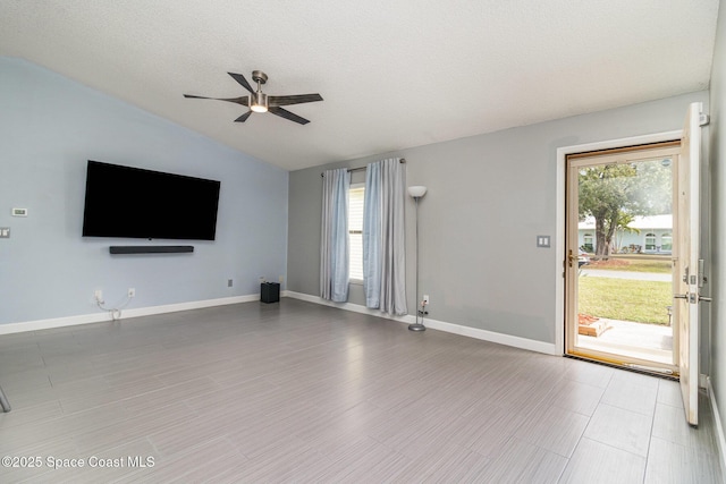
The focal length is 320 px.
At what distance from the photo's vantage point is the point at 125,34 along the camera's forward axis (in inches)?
125

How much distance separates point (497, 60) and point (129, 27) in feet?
11.2

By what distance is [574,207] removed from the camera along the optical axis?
3516 millimetres

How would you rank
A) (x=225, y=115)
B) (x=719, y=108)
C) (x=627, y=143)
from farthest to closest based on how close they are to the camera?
(x=225, y=115)
(x=627, y=143)
(x=719, y=108)

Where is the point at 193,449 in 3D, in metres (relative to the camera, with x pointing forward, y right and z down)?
(1.83, -0.96, 1.17)

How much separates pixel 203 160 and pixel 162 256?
1727mm

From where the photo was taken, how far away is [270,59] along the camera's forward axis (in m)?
3.18

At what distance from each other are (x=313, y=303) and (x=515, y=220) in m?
3.88

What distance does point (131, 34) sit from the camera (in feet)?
10.4

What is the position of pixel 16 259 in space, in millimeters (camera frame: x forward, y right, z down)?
(3912, -4192, 206)

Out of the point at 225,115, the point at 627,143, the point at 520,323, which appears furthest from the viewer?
the point at 225,115

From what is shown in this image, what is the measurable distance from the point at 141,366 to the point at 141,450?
4.70 feet

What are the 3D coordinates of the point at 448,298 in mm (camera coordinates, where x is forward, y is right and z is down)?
(4309, 1141, 756)

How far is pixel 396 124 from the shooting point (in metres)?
4.14

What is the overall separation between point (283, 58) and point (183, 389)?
3.08 m

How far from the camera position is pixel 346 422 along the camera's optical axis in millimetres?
2129

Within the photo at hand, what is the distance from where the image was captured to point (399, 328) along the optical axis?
450 cm

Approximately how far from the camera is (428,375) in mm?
2879

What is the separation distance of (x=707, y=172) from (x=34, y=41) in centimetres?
664

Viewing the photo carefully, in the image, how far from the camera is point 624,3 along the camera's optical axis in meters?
2.10

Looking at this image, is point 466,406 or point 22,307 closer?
point 466,406

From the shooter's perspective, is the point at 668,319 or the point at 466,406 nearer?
the point at 466,406

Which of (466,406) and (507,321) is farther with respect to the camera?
(507,321)
